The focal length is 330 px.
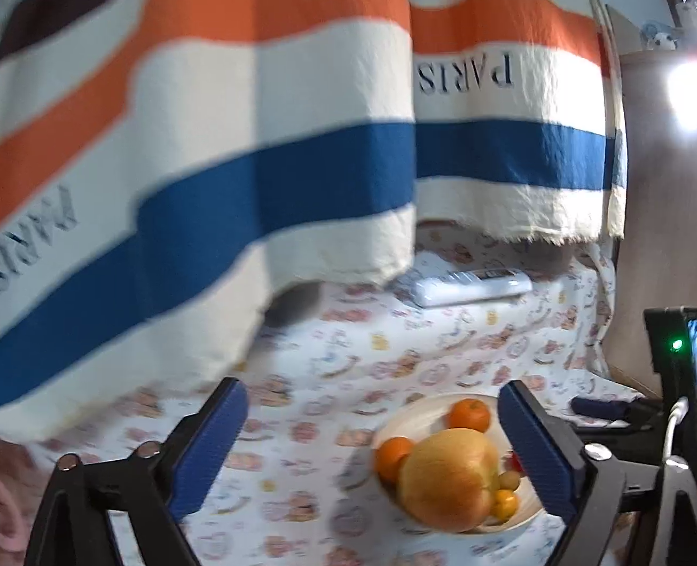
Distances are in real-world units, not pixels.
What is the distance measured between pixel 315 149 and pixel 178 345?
0.493ft

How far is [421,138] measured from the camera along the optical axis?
0.316 m

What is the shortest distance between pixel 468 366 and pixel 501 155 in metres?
0.241

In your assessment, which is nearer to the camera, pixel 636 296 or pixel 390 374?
pixel 390 374

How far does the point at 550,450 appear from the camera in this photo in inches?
2.59

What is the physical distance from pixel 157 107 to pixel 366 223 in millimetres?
149

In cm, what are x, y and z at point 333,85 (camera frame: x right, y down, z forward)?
(-1.2, -13.0, 18.8)

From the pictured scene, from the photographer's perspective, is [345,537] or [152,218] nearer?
[152,218]

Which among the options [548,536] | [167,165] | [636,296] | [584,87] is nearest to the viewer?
[167,165]

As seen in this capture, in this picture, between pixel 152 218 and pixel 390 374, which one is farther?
pixel 390 374

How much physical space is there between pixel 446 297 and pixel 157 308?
0.862 ft

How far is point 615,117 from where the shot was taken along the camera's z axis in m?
0.237

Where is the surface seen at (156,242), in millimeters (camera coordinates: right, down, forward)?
(-101, -21, 150)

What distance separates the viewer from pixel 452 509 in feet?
0.595

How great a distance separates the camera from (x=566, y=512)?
0.050 metres

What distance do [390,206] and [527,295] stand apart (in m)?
0.238

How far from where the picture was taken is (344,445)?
334 mm

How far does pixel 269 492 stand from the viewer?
274 mm

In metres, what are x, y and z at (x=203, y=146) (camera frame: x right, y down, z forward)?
(-0.079, -0.074, 0.155)

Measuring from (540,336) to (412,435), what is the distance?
0.221 m

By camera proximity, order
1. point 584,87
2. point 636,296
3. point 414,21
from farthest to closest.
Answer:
point 636,296
point 414,21
point 584,87

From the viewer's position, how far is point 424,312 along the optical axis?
32.2 cm

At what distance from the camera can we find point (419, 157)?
32.4cm
